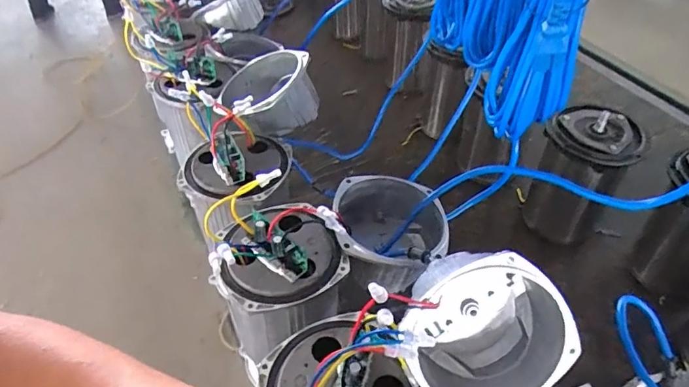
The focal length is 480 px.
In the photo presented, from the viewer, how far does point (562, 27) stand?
476mm

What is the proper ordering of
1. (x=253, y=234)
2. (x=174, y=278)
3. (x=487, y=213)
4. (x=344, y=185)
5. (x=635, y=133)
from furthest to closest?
(x=174, y=278) → (x=487, y=213) → (x=635, y=133) → (x=344, y=185) → (x=253, y=234)

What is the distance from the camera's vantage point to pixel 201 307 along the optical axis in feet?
6.19

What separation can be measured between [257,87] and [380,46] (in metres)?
0.68

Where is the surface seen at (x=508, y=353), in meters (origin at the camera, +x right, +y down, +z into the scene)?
(0.157, 0.154, 0.461)

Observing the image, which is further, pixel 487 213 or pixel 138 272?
pixel 138 272

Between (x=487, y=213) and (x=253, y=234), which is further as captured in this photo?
(x=487, y=213)

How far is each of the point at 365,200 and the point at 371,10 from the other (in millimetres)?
779

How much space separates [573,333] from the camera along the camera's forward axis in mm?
403

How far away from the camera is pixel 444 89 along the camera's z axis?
94.0 cm

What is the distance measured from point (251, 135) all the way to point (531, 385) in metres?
0.44

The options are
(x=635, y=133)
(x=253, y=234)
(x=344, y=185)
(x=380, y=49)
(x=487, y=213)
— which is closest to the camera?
(x=253, y=234)

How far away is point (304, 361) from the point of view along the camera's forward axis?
0.42 m

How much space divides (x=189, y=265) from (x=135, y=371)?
171.2 centimetres

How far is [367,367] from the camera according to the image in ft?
1.31

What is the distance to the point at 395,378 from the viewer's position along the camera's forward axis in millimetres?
412

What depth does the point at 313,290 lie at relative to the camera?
483 millimetres

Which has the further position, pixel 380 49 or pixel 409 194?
pixel 380 49

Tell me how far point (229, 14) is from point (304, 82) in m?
0.38

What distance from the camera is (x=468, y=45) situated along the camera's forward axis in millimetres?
650

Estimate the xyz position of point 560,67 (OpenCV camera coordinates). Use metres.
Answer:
(0.228, -0.133, 0.505)

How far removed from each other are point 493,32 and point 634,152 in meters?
0.27

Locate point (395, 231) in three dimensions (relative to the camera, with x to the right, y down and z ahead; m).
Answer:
(0.063, 0.047, 0.596)
